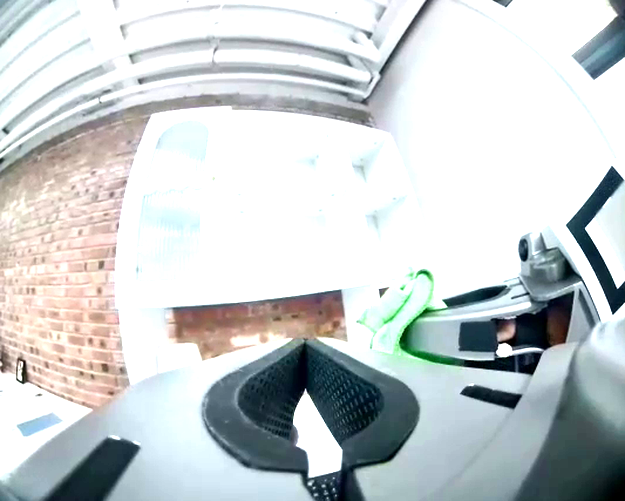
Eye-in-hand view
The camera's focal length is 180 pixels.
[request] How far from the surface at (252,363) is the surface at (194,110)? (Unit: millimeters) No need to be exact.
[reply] around 772 mm
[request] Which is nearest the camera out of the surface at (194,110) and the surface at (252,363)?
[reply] the surface at (252,363)
